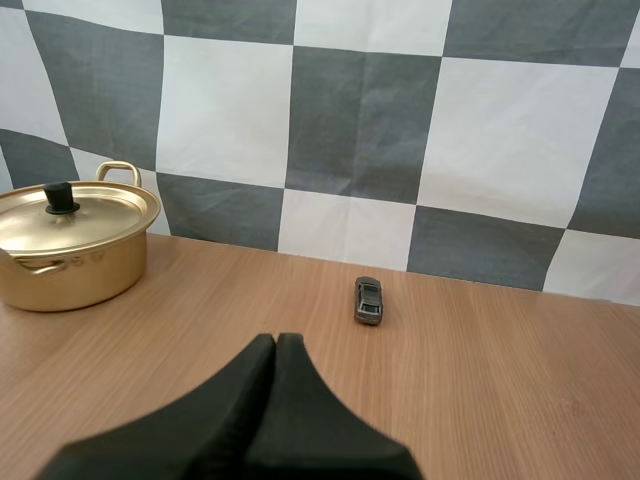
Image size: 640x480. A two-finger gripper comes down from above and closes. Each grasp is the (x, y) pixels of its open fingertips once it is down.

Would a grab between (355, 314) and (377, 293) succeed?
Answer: No

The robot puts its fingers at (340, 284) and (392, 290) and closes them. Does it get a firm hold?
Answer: Yes

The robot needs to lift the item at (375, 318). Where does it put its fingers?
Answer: [[343, 300], [390, 306]]

